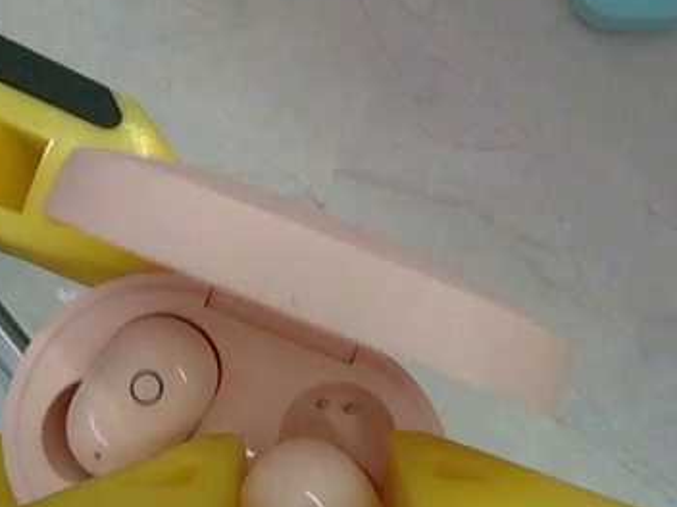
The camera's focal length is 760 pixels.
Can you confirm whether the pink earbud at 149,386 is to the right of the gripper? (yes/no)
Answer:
No.
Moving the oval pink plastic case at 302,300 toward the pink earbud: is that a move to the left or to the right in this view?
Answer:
Left.
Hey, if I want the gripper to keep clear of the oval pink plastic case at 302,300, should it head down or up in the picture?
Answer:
Down.
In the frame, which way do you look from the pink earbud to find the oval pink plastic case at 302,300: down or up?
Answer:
Up.
